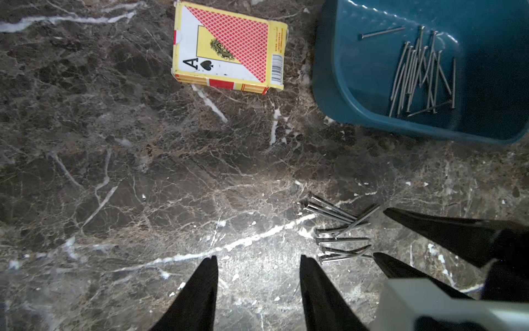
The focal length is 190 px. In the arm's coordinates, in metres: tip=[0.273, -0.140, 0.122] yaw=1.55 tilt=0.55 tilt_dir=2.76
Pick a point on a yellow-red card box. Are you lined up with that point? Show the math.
Yellow-red card box: at (229, 45)
Spot straight below the gripper: (238, 215)
Offset right in the image ≈ -0.013 m
Offset up in the image ≈ 0.160 m
Image right, in the arm's axes = (cos(yaw), sin(yaw)) = (cos(1.55), sin(1.55)) = (0.021, 1.000)
Image up, in the arm's axes = (-sin(yaw), cos(yaw)) = (-1.000, 0.021)
Move = offset right × image right + offset up × image up = -0.013 × (0.021, 1.000) + 0.160 × (-1.000, 0.021) = (-0.160, -0.010) m
Target = tip + move = (0.273, -0.140) + (-0.160, -0.010) = (0.113, -0.150) m
Length of the move = √((-0.160)² + (-0.010)²) = 0.160 m
Lined up (within 0.02 m)? 0.160 ≥ 0.02, so no
